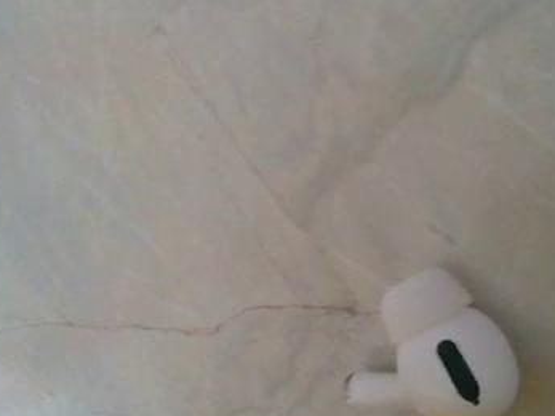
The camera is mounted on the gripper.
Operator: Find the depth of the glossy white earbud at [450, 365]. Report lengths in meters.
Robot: 0.083 meters, roughly.
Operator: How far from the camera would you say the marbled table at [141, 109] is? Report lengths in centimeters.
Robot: It's 12.2 centimeters away.
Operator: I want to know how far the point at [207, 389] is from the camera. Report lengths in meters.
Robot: It's roughly 0.139 meters from the lens.
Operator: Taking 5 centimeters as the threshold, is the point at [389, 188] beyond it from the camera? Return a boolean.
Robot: true
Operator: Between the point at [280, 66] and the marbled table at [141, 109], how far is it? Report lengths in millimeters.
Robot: 36 millimeters or so.
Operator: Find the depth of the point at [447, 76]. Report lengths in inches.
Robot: Depth: 3.2 inches.
